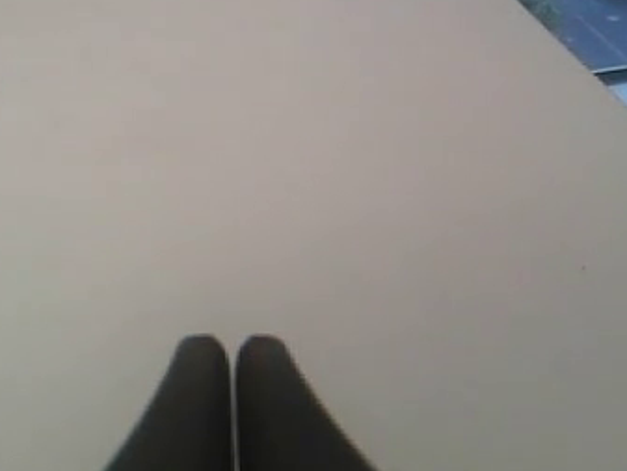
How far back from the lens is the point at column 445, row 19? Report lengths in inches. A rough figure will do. roughly 23 inches
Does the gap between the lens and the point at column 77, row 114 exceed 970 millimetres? nope
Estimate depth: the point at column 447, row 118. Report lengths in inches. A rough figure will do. roughly 19 inches
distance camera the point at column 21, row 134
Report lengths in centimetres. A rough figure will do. roughly 46 centimetres
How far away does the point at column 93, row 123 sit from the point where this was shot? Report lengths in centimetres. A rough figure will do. roughly 47 centimetres
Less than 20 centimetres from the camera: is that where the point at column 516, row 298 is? nope
